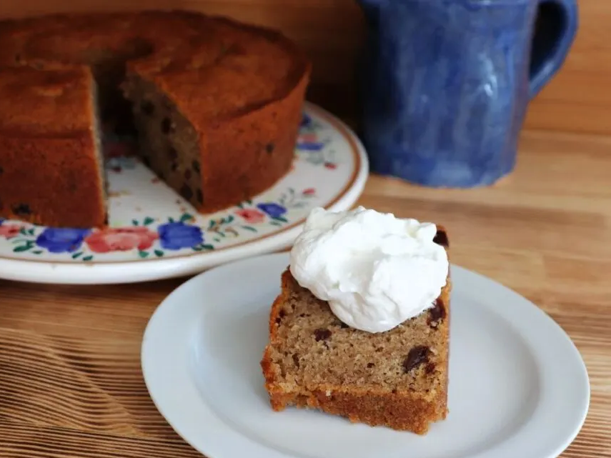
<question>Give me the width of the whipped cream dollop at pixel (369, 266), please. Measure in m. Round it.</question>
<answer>0.07 m</answer>
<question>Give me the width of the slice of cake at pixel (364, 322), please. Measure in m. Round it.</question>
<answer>0.07 m</answer>
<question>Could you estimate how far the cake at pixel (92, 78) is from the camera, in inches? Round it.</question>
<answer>25 in</answer>
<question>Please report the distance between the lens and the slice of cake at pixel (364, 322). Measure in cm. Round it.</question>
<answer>46 cm</answer>
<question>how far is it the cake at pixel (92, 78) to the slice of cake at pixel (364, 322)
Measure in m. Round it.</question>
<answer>0.26 m</answer>
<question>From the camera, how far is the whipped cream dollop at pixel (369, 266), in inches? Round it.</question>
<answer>18 in</answer>
